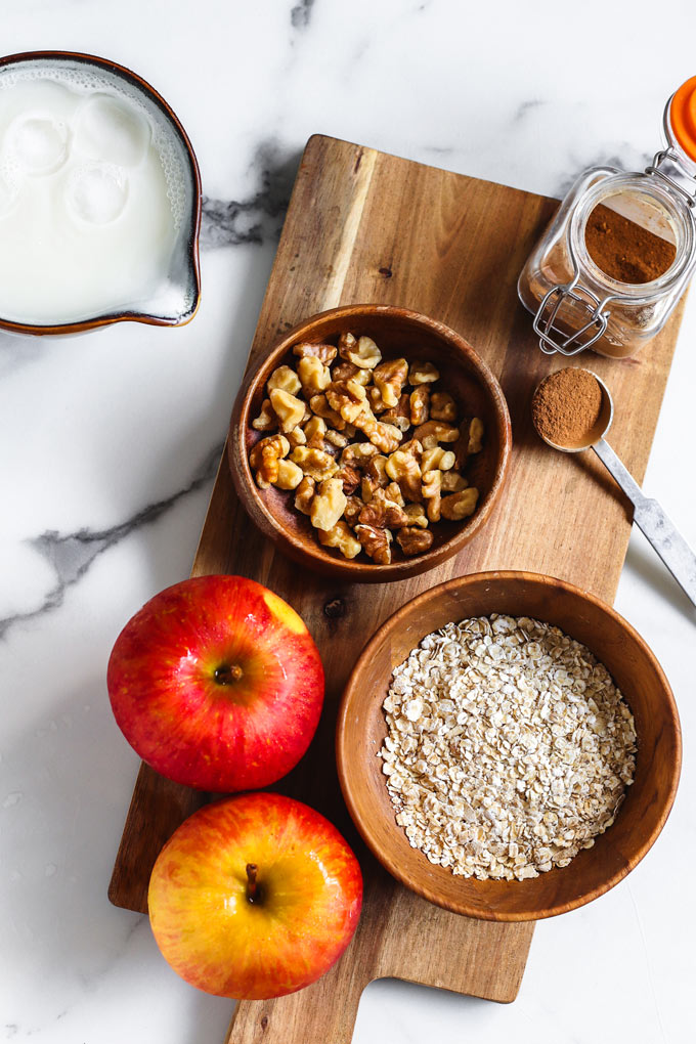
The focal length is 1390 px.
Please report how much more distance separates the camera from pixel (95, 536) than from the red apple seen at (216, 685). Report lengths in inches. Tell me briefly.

2.8 inches.

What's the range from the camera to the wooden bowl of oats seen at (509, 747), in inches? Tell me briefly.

Roughly 20.2 inches.

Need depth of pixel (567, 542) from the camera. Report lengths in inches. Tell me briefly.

Roughly 21.3 inches.

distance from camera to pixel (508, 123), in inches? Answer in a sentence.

It's roughly 22.5 inches from the lens.

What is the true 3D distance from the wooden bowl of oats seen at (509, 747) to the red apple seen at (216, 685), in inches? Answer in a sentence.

It's about 4.5 inches.

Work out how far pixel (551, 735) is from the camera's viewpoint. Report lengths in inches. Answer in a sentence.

I'd say 20.3 inches.

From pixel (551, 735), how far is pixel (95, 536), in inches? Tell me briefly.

Straight line: 7.6 inches.

